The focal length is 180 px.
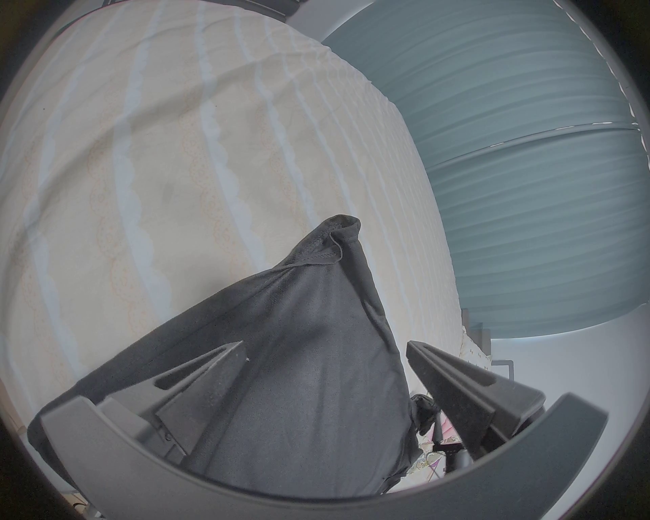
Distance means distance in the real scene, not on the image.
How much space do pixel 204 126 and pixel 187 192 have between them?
6.8 centimetres

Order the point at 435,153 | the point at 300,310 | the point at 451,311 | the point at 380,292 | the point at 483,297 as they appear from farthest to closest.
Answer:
the point at 483,297 → the point at 435,153 → the point at 451,311 → the point at 380,292 → the point at 300,310

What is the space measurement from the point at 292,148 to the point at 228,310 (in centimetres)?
17.9

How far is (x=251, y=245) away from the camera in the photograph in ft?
0.441

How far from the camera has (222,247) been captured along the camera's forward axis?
0.388 feet

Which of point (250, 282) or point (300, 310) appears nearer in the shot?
point (250, 282)

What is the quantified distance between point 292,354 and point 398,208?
37.2 cm

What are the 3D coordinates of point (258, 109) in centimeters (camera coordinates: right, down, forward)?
(-7.2, -16.6, 15.0)

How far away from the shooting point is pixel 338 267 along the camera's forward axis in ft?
0.627

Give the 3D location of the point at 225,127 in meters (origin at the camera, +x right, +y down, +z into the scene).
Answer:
(-0.091, -0.122, 0.125)

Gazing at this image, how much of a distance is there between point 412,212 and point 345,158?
30.2 cm

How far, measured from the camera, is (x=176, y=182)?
9.7 cm

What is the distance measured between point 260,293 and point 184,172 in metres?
0.109

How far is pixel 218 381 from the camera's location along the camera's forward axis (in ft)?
0.205

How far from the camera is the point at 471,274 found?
1199 millimetres

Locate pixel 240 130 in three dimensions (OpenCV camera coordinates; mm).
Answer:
(-80, -124, 135)

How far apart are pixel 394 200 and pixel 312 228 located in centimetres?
27.6

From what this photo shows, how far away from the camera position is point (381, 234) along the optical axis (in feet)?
0.950

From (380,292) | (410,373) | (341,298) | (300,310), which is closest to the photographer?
(300,310)

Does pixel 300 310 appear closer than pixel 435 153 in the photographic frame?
Yes

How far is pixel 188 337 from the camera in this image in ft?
0.287

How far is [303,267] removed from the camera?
0.159 meters

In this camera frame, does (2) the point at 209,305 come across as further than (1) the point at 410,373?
No
